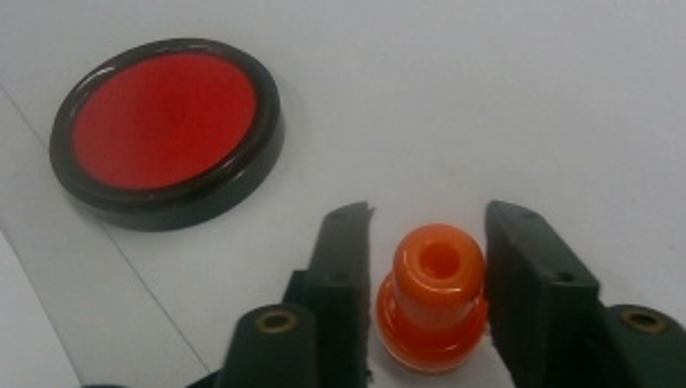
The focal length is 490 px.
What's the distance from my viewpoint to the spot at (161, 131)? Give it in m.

0.15 metres.

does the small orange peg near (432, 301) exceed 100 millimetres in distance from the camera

No.

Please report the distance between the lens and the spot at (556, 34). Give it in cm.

18 centimetres.

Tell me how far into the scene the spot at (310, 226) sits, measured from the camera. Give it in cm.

14 centimetres.

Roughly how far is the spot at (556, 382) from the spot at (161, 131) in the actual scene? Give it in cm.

13 centimetres.

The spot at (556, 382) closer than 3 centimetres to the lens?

No.

